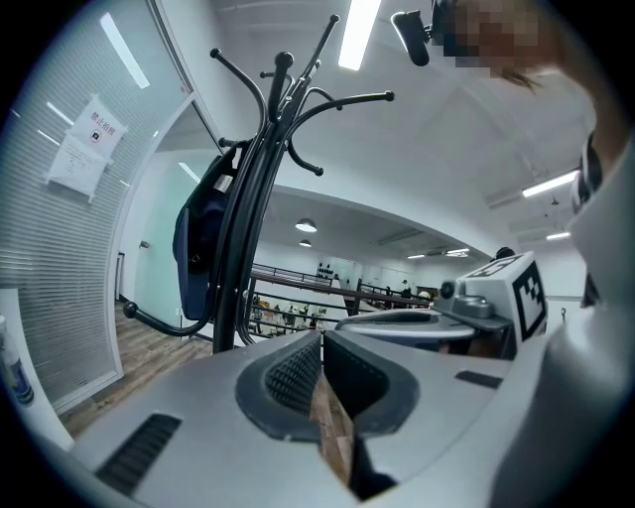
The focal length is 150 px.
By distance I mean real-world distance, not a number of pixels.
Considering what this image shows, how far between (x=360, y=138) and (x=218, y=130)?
76.21 inches

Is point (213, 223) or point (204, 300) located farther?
point (213, 223)

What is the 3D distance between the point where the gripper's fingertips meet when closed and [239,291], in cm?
13.7

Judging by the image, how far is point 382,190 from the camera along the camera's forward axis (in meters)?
1.972

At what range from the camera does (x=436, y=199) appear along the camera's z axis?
2084mm

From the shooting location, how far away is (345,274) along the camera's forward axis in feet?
14.407

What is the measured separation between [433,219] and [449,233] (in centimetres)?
47.4

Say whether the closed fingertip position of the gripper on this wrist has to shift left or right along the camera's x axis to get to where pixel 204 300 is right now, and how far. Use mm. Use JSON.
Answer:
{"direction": "left", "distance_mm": 163}

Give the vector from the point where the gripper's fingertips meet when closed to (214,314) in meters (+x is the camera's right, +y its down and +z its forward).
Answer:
(-0.154, 0.031, 0.066)

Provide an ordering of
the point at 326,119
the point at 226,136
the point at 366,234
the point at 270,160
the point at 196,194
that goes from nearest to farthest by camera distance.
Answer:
the point at 196,194
the point at 270,160
the point at 226,136
the point at 326,119
the point at 366,234

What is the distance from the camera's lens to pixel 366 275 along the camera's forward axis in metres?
3.705

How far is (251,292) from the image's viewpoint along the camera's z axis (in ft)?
5.588

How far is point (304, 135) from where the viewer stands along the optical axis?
1.854 m

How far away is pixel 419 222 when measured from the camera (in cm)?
202.2

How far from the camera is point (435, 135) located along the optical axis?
179.7 cm

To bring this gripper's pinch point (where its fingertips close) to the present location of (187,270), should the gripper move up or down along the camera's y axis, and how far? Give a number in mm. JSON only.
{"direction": "up", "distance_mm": 35}

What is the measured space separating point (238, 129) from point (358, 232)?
309.2 cm

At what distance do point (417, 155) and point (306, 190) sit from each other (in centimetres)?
201.9

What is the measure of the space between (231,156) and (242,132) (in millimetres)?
2279

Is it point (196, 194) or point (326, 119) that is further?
point (326, 119)

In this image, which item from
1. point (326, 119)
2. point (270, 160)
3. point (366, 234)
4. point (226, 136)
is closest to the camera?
point (270, 160)

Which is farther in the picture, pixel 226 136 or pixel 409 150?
pixel 409 150

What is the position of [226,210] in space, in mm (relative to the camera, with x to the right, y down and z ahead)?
(-130, -61, 187)

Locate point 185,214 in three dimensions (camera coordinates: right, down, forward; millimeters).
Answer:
(-171, -50, 150)

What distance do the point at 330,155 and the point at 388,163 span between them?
2.952ft

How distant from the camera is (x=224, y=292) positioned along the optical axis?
0.179m

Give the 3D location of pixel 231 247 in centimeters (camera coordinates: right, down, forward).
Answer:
(-11.8, -0.9, 18.5)
